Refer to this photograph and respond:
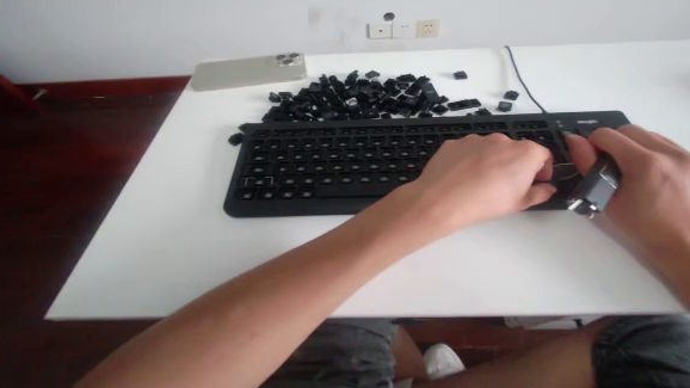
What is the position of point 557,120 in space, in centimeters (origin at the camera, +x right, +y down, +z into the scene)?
(23.4, -10.5, 38.3)

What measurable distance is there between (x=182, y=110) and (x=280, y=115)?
0.138 meters

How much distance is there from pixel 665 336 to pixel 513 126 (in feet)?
1.132

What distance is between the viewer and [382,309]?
32.4 centimetres

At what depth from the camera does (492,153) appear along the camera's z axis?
27.4 centimetres

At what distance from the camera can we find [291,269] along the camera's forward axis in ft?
0.884

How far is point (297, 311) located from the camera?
0.267 m

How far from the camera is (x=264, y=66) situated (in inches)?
20.13

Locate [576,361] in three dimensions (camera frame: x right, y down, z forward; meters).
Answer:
(0.275, 0.254, 0.489)

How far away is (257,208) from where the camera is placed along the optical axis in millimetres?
369

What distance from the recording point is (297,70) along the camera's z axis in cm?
50.1

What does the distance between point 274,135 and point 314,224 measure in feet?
0.485

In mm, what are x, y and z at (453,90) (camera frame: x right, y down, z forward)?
(141, -176, 448)

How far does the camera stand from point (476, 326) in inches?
39.81

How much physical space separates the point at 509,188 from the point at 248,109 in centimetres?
34.2

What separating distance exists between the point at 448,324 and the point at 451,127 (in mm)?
886

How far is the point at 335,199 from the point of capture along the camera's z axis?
14.39 inches

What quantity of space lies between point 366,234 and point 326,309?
71mm
